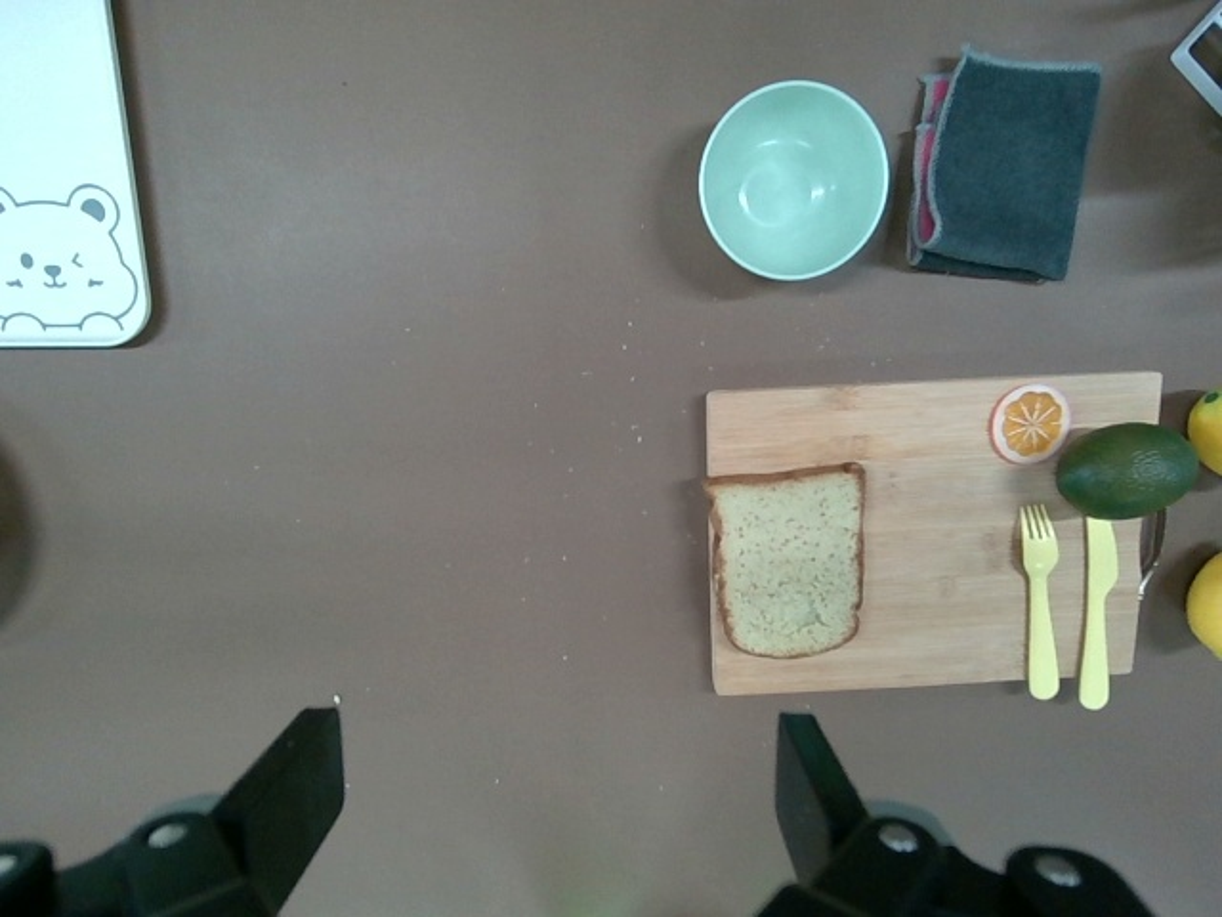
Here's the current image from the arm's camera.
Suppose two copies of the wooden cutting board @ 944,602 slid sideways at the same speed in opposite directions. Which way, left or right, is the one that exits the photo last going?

left

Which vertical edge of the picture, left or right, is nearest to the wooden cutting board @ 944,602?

right

